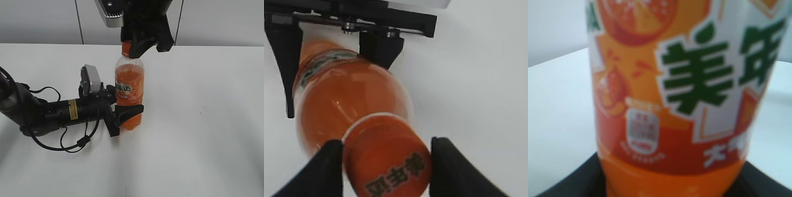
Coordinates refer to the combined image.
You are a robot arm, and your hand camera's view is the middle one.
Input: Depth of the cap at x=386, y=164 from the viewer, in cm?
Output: 10.7 cm from the camera.
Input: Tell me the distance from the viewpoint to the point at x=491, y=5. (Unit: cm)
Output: Looks like 36.9 cm.
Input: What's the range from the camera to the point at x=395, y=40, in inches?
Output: That's 9.7 in.
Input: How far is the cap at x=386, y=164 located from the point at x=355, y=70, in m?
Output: Around 0.075 m.
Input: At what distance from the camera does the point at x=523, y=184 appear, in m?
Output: Maybe 0.436 m.
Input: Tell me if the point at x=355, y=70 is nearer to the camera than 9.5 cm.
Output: no
